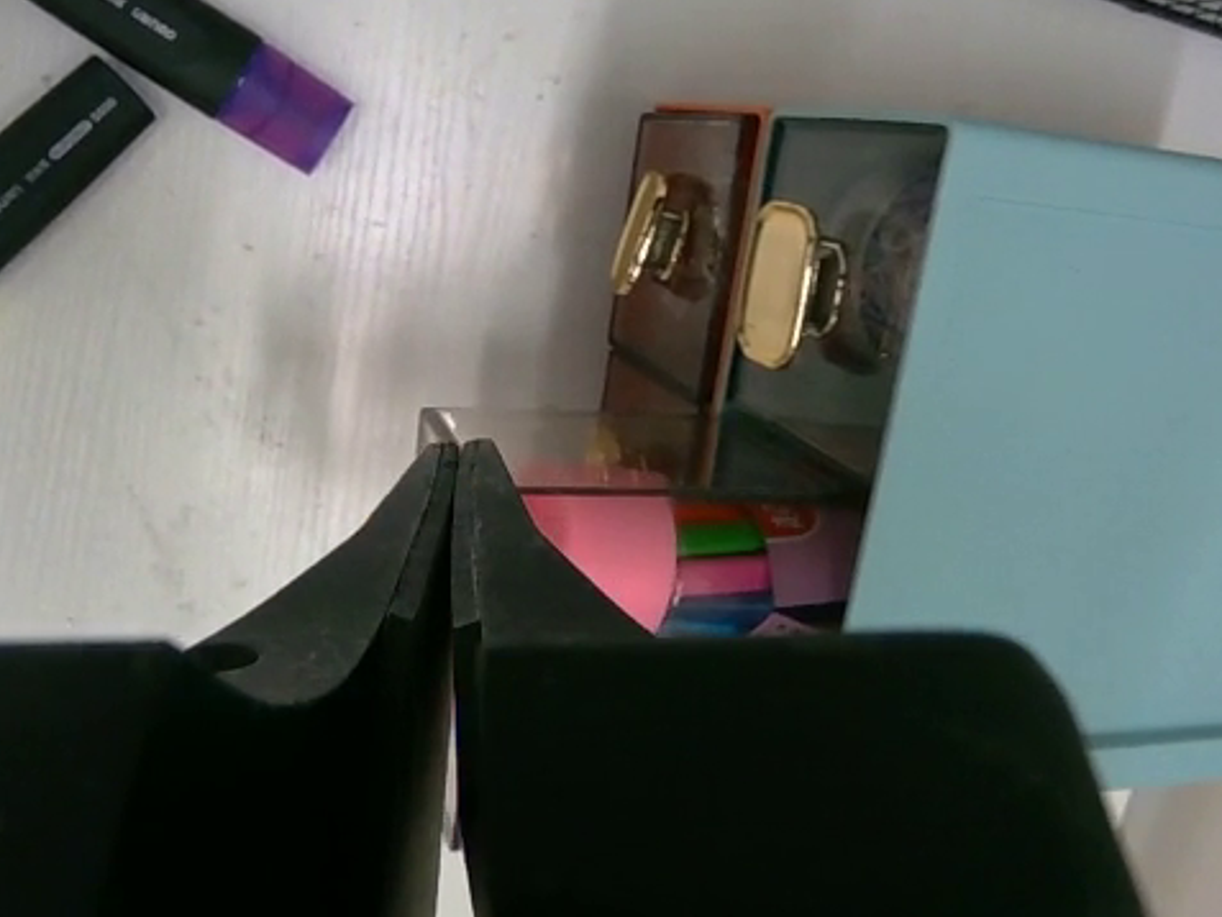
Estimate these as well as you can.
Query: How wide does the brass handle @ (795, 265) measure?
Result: Just about 2.3 cm.
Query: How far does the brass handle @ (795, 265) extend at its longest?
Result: About 3.6 cm.
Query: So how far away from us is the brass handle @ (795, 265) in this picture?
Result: It's roughly 23.3 cm from the lens.
